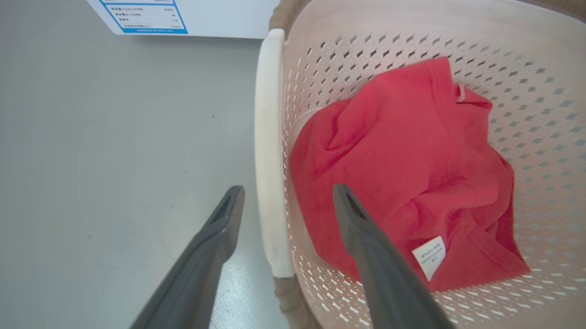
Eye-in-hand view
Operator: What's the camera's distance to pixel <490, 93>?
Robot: Maybe 22.8 cm.
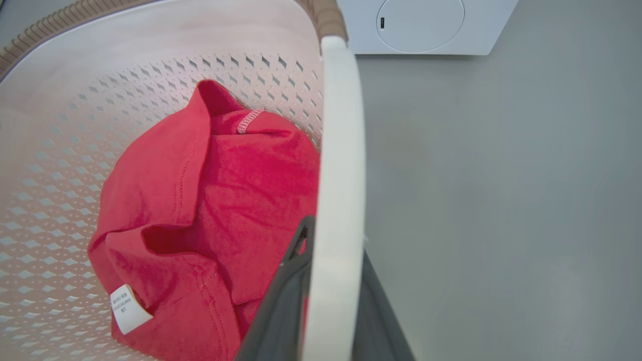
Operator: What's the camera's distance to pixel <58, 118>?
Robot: Maybe 19.7 cm.
